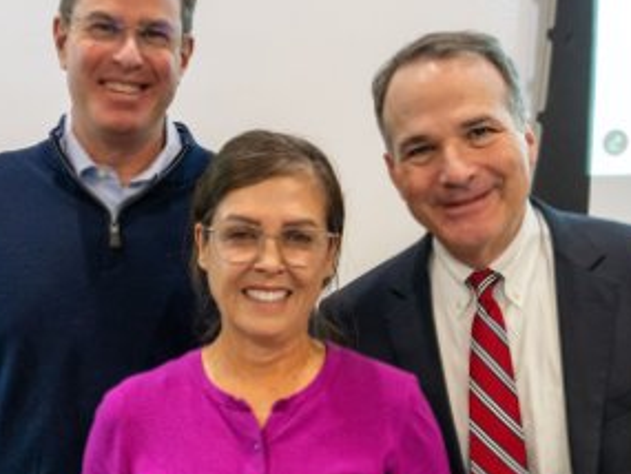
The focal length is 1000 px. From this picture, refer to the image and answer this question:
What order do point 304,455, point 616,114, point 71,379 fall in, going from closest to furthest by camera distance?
point 304,455
point 71,379
point 616,114

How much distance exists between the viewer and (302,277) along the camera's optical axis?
3.97 feet

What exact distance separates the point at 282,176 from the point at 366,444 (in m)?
0.34

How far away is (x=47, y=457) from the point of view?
4.67 ft

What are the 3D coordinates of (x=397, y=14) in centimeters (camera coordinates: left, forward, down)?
(-18, 228, -49)

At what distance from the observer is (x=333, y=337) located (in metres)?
1.40

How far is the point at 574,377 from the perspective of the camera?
52.1 inches

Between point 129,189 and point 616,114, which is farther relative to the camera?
point 616,114

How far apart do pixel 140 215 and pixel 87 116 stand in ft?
0.53

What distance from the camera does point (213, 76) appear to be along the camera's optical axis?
7.31ft

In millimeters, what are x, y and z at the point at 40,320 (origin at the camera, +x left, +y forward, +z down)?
(395, 1441, 121)

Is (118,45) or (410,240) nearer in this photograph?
(118,45)

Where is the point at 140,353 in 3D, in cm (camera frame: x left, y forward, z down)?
(26, 145, 17)

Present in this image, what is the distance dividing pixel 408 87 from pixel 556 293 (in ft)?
1.14

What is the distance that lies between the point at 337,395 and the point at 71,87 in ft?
2.07

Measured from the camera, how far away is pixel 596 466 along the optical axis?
129 centimetres

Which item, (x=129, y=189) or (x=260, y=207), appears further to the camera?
(x=129, y=189)

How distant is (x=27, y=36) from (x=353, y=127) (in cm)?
72

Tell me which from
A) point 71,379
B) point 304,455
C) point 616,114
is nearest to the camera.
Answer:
point 304,455

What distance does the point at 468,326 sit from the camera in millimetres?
1418

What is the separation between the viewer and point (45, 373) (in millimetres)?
1436

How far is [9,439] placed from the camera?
1.45m

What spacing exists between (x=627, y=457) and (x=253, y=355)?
1.72 ft
